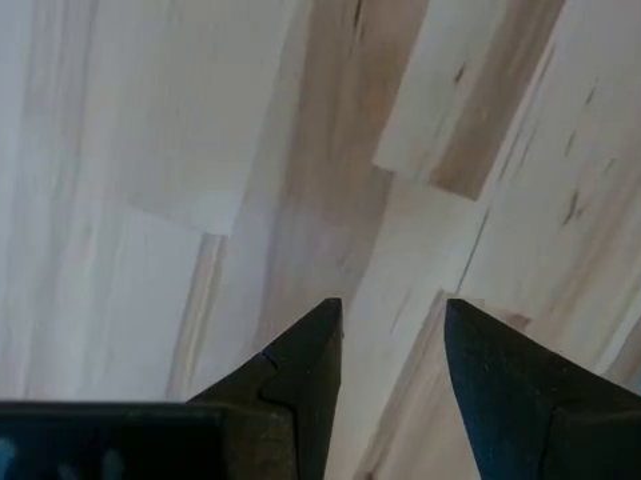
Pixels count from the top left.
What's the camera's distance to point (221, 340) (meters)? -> That's 0.198 m.
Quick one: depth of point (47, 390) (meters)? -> Estimated at 0.215 m.
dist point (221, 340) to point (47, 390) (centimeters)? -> Close to 9.0 cm.
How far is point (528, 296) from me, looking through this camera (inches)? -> Point (528, 296) sits about 7.0 in away.
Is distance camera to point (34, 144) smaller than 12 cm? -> No.
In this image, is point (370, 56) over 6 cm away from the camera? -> Yes.
